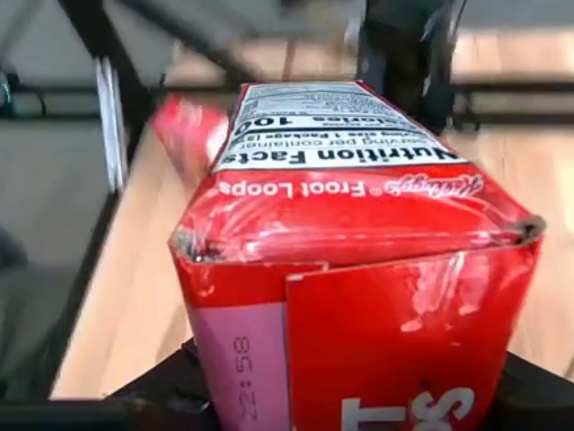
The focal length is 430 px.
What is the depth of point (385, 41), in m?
0.44
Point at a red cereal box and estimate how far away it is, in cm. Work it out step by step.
Position in the image: (355, 245)
Edge pixels: (172, 236), (506, 344)
Size in pixels = sqrt((506 - 172)**2 + (344 - 236)**2) = 351 px
Physical size ~ 4.7 cm
Depth = focal length * physical size / size in pixels = 430 * 4.7 / 351 = 5.8 cm
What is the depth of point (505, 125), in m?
0.55
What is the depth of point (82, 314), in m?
0.49
